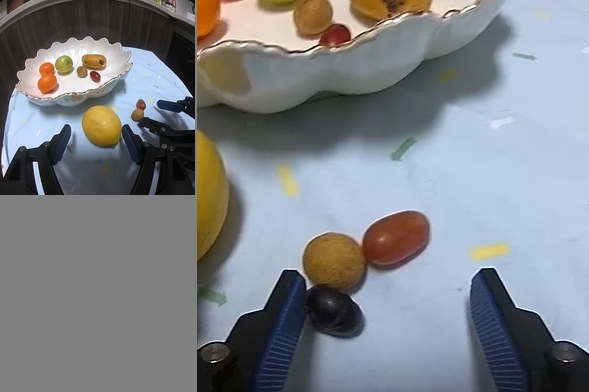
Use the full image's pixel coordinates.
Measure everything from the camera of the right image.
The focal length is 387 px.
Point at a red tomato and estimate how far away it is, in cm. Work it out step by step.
Position in the image: (395, 237)
Edge pixels: (363, 255), (429, 222)
Size in the image = √((429 − 363)² + (255 − 222)²) = 74 px
True size ≈ 2.8 cm
Distance from the camera = focal length × true size ÷ size in the image = 387 × 2.8 ÷ 74 = 14.6 cm
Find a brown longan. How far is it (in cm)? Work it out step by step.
Position in the image: (335, 260)
Edge pixels: (302, 253), (365, 268)
Size in the image = √((365 − 302)² + (268 − 253)²) = 65 px
True size ≈ 2.4 cm
Distance from the camera = focal length × true size ÷ size in the image = 387 × 2.4 ÷ 65 = 14.3 cm
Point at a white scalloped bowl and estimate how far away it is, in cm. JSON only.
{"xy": [380, 70], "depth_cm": 15.3}
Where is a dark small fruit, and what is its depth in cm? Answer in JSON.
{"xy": [335, 311], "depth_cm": 12.1}
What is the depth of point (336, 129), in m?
0.190
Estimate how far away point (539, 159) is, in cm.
17.5
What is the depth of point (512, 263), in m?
0.144
